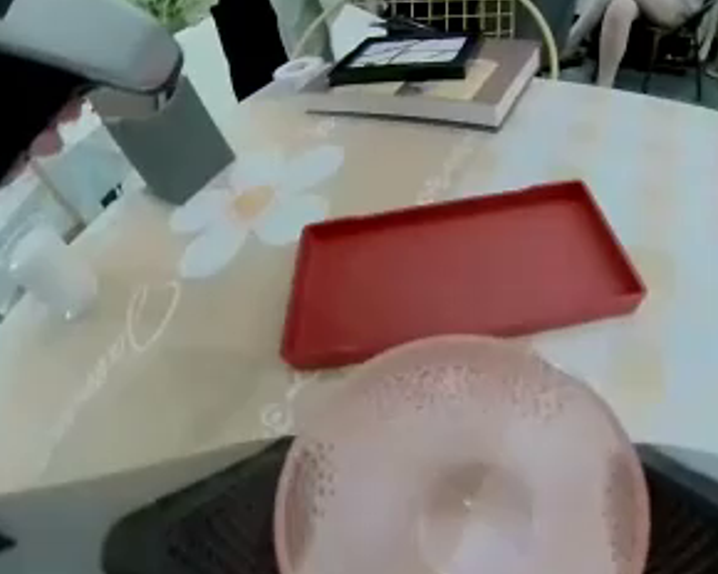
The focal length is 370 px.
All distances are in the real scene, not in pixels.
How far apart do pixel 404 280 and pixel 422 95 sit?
0.20 meters

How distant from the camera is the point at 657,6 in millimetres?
944

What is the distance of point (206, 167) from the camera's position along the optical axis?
37.7cm

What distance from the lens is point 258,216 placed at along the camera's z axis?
318mm

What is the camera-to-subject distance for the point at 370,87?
1.165 feet

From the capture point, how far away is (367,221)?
0.832 ft

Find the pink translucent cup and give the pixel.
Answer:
(459, 518)

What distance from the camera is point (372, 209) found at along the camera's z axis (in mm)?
280

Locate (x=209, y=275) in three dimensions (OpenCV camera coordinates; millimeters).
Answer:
(-114, -7, 289)

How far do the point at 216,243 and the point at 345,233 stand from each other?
11.9cm

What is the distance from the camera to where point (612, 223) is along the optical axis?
0.667 ft

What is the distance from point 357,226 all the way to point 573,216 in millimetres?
146

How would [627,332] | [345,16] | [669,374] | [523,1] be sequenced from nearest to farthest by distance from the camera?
[669,374] → [627,332] → [523,1] → [345,16]

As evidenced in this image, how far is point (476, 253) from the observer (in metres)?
0.22

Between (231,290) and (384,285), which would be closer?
(384,285)

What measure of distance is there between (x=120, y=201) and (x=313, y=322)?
0.34 metres

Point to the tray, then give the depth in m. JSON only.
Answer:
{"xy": [459, 270], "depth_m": 0.215}

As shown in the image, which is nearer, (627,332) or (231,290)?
(627,332)

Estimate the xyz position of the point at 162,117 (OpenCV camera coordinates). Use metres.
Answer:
(-0.191, -0.152, 0.330)
